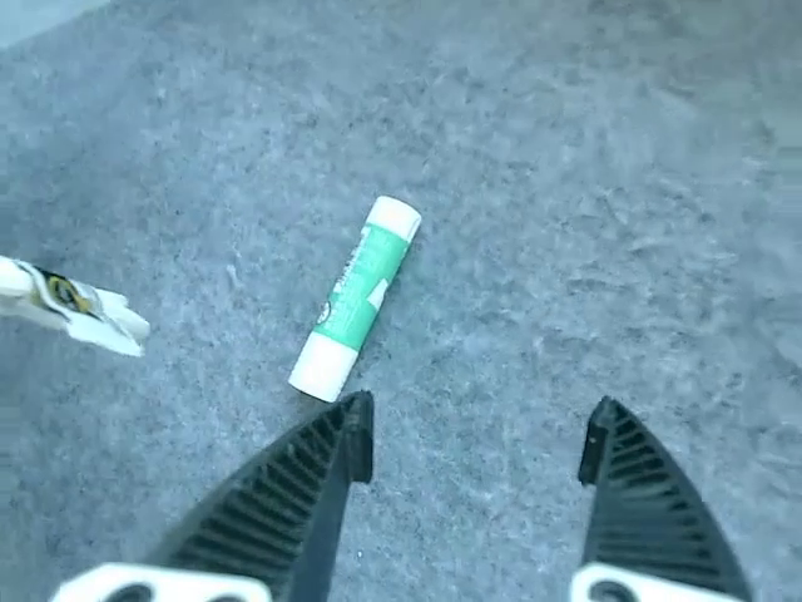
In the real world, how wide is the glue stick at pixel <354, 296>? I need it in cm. 1.9
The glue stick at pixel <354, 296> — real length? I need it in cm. 8.1
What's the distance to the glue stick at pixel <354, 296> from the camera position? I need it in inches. 8.4
